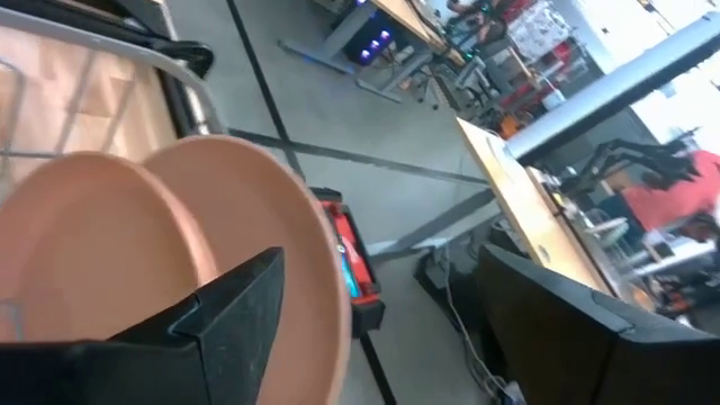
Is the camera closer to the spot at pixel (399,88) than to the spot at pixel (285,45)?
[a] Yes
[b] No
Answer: [b] No
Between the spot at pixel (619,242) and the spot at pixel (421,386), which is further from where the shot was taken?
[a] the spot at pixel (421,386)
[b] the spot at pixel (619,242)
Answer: [b] the spot at pixel (619,242)
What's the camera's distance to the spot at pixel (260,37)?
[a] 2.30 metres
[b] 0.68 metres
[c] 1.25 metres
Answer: [a] 2.30 metres
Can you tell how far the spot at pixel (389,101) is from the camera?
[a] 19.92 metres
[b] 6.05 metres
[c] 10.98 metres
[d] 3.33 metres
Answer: [d] 3.33 metres
